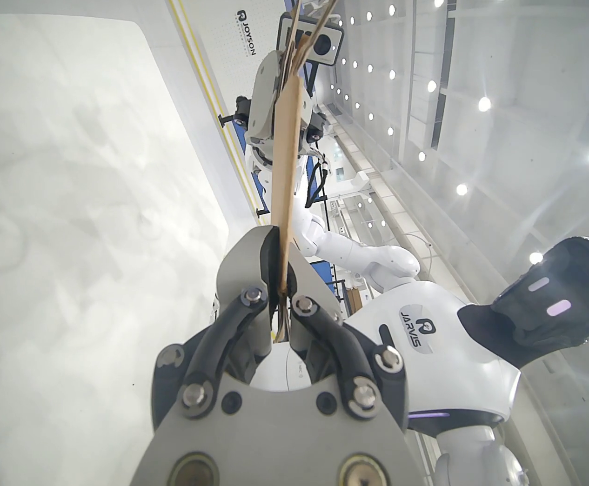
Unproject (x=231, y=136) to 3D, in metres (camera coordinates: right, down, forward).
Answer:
(-0.853, -1.438, 2.965)

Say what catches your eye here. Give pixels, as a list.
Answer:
- carton (285, 154)

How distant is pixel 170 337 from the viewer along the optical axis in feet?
1.27

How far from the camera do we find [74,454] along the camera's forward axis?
0.608 ft

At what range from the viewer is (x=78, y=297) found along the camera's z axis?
0.24 meters

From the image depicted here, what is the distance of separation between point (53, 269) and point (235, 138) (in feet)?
10.44

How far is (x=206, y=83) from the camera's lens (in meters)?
2.54

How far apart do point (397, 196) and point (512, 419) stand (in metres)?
4.78

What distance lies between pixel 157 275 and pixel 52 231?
0.603 ft

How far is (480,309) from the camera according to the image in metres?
0.47

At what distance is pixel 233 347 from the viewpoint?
0.07 meters

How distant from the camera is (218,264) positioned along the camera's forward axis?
2.180 feet

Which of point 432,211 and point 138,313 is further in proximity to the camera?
point 432,211

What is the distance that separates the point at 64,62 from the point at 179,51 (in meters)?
2.51

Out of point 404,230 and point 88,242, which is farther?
point 404,230

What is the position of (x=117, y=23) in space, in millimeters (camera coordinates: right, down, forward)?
(-332, -415, 362)

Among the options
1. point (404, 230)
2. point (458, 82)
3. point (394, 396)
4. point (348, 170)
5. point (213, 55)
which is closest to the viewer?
point (394, 396)

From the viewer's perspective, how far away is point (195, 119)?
82.77 inches
